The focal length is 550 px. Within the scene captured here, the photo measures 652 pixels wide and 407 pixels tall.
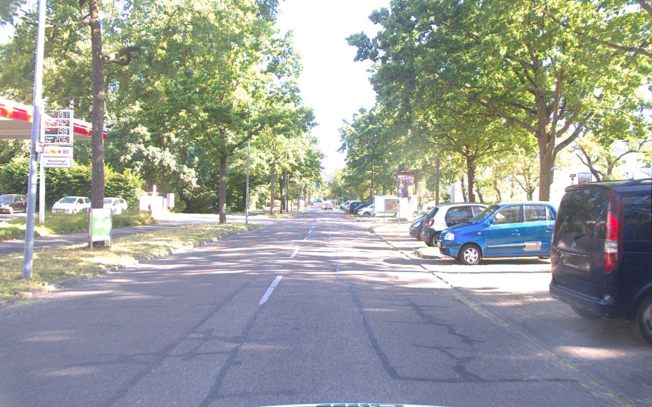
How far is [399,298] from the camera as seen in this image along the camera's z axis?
8.94 metres

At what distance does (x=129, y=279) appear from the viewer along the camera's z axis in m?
11.8

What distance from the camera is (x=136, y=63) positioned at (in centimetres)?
1580

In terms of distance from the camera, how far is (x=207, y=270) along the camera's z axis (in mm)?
12747

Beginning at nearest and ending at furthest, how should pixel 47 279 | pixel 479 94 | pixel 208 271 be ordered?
pixel 47 279
pixel 208 271
pixel 479 94

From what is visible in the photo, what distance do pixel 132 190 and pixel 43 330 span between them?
1531 inches

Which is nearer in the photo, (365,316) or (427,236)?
(365,316)

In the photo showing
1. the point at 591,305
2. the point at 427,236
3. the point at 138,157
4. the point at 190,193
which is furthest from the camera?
the point at 190,193

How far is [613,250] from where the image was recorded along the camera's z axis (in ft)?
20.2

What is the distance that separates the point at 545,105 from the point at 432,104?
16.6 feet

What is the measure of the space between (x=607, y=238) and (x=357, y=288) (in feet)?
15.1

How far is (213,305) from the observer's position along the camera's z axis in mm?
8233

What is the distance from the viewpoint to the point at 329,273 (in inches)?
478

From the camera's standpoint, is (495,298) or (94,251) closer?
(495,298)

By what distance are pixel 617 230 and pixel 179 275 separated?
8.95 metres

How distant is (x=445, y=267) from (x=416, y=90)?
16465 mm

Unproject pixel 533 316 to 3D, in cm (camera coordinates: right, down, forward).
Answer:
(282, 154, 764)

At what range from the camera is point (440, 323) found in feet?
23.3

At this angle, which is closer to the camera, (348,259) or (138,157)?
(348,259)

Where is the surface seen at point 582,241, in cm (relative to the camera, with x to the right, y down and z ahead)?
(310, 49, 677)

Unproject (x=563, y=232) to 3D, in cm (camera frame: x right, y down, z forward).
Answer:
(305, 41, 720)

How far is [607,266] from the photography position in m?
6.26

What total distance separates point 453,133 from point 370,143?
3872cm
